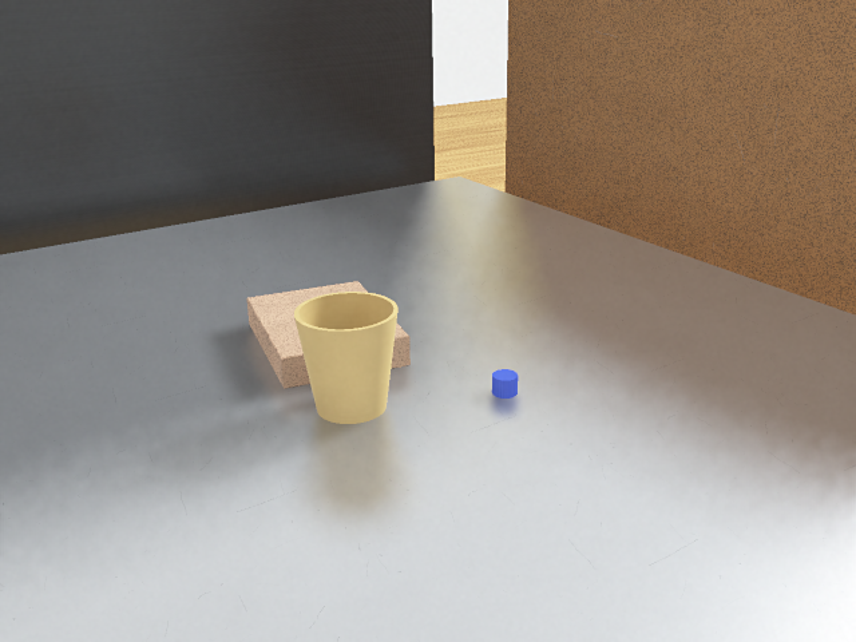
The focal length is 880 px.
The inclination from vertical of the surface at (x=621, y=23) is 0°.
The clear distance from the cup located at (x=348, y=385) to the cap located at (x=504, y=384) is 7.7 cm.
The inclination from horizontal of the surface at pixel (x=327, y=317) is 81°.
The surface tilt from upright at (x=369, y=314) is 9°.
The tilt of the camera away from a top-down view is 67°.
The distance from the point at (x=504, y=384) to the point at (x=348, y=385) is 11.9 cm.
